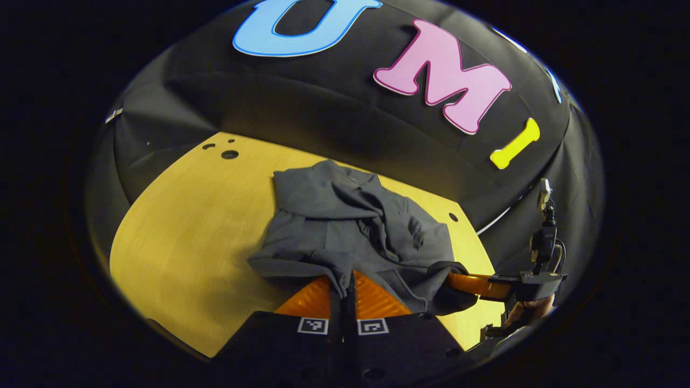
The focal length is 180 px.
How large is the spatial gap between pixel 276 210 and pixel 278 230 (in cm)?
5.6

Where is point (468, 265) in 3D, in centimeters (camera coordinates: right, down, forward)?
(37.3, 23.1, 38.4)

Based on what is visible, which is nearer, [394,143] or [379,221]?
[379,221]

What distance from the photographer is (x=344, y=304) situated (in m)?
0.09

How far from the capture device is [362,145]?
0.50m

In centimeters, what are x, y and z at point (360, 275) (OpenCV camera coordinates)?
(1.3, 7.2, 12.8)

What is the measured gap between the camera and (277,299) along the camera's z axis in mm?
203

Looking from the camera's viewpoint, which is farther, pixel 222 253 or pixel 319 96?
pixel 319 96

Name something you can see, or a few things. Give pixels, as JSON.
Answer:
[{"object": "yellow bench", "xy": [183, 237]}]

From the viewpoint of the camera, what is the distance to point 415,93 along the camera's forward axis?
1.052ft

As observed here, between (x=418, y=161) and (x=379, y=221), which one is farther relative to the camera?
(x=418, y=161)

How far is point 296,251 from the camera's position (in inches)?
10.22

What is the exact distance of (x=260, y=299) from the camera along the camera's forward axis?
0.19 m

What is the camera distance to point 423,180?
0.61 metres

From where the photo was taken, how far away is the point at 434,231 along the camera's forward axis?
0.43 metres

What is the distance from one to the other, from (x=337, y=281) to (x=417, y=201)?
523 millimetres

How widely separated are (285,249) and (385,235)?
19.4cm

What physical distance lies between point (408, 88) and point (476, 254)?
24.12 inches
